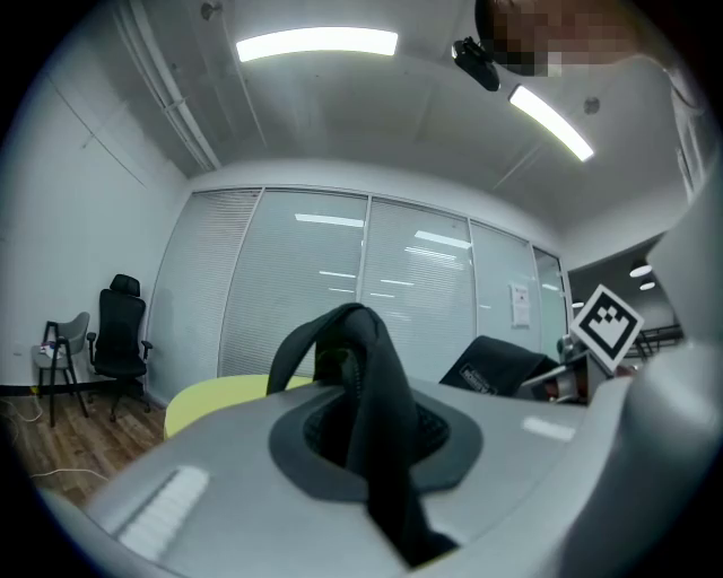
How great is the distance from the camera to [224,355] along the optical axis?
3.706ft

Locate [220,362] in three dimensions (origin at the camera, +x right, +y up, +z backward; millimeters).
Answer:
(-1189, -622, -1109)

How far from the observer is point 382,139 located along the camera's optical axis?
1.886 metres

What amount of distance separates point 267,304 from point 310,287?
0.384 metres

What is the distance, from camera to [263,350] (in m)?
1.193

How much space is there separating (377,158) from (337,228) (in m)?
1.158

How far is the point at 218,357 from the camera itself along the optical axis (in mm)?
1112

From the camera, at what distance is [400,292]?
4.735 feet

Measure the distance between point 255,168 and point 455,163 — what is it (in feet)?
8.814

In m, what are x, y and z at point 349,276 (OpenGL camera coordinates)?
(-0.117, 0.106, -1.423)

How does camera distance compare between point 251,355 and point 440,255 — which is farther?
point 440,255

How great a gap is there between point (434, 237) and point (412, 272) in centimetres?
48.6

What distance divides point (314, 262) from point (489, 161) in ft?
10.210

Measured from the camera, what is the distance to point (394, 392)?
0.072m

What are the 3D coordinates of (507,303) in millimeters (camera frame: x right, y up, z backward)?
(1620, -164, -1578)

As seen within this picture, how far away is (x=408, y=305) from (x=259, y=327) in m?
1.250

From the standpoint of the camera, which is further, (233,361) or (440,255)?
(440,255)

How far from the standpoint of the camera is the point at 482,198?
189.1cm

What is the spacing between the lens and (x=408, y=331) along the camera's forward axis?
1.372 m

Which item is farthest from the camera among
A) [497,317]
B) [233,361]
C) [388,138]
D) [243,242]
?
[388,138]

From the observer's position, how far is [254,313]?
125.1 cm

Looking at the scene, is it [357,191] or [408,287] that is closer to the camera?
[408,287]

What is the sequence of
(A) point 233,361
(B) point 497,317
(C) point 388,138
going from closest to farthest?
1. (A) point 233,361
2. (B) point 497,317
3. (C) point 388,138
